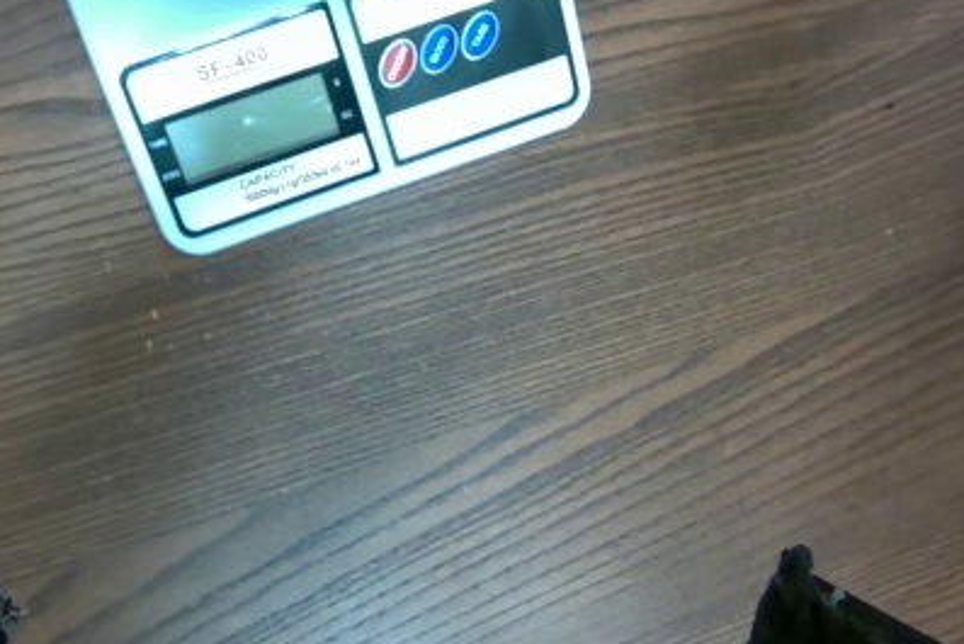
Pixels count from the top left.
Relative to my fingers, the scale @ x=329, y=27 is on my left.
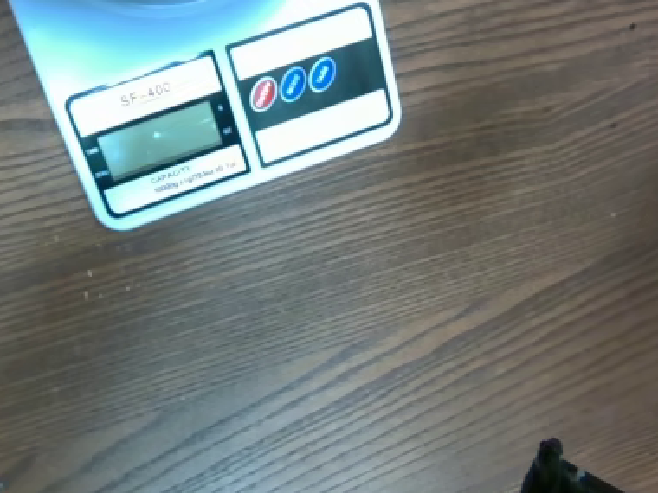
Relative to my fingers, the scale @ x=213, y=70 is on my left.
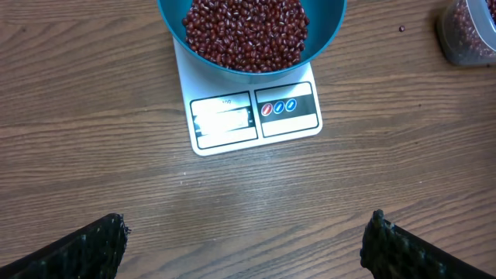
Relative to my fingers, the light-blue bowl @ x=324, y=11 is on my right.
